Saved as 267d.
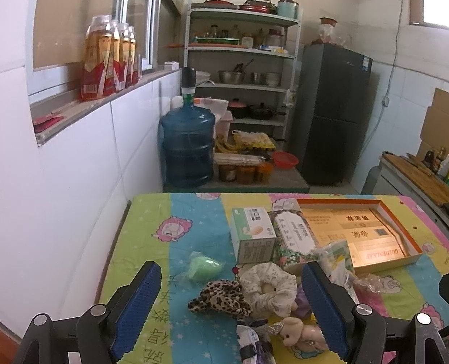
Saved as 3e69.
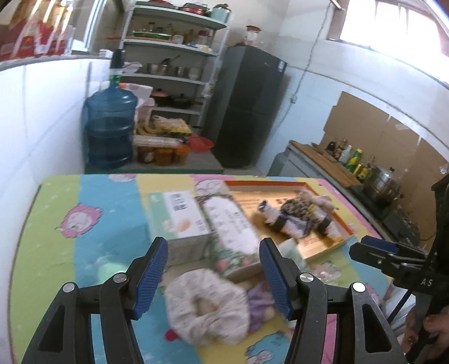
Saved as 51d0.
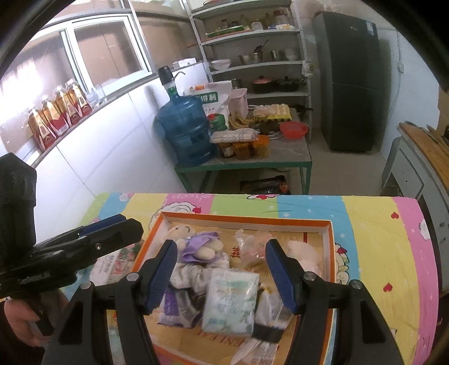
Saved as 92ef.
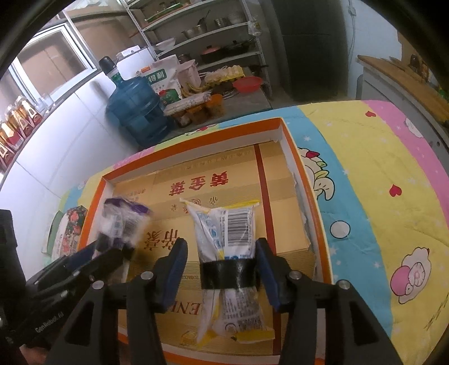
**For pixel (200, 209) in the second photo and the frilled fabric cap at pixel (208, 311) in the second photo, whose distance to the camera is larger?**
pixel (200, 209) in the second photo

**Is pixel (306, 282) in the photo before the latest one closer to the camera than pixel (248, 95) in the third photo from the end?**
yes

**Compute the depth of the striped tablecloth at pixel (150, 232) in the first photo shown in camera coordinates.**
46.1 centimetres

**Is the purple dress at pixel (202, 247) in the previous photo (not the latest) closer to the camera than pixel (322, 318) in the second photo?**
no

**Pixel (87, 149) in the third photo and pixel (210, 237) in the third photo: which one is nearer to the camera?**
pixel (210, 237) in the third photo

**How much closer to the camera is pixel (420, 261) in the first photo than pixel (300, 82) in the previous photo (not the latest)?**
96.6 centimetres

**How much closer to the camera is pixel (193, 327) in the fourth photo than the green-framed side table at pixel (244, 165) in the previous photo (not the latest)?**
80.0 centimetres

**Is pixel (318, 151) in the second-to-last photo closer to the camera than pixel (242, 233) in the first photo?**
no

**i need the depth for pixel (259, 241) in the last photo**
10.9 centimetres

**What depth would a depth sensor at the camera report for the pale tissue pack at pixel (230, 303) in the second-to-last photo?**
15.8 centimetres

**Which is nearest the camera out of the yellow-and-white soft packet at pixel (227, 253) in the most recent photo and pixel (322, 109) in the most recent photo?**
the yellow-and-white soft packet at pixel (227, 253) in the most recent photo

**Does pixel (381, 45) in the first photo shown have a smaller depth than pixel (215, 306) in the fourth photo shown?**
no

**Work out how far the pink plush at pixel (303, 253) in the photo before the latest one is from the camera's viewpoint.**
19.2 centimetres

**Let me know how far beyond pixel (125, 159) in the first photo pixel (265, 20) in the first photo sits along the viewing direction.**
114.7 centimetres

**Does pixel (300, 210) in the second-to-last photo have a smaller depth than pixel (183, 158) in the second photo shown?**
yes

